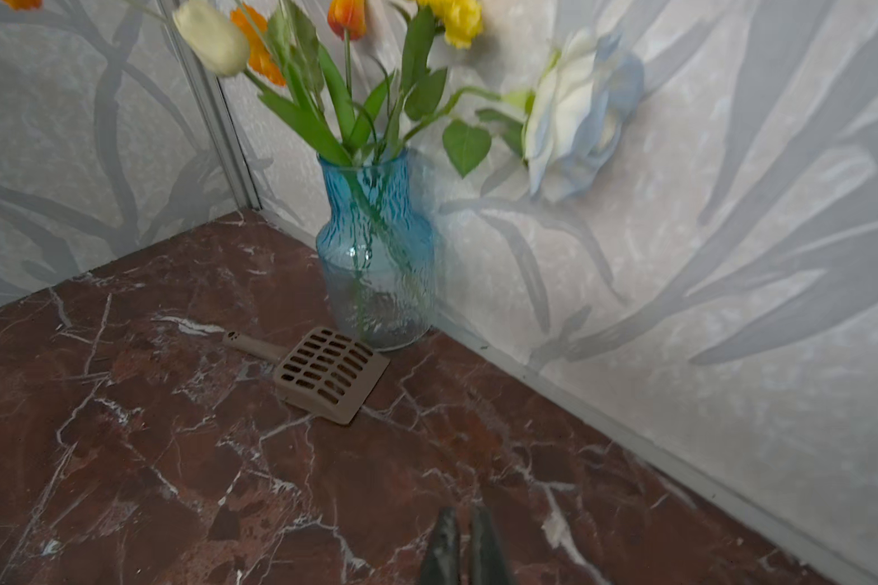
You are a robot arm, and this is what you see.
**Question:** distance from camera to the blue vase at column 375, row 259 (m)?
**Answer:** Maybe 0.393 meters.

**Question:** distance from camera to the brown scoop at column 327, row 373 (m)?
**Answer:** Maybe 0.384 meters.

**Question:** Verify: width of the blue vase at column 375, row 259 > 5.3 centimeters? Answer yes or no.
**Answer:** yes

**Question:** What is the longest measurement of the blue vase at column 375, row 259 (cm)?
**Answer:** 19.0 centimeters.

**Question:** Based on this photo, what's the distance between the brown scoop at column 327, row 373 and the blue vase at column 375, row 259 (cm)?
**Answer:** Roughly 11.9 centimeters in a straight line.

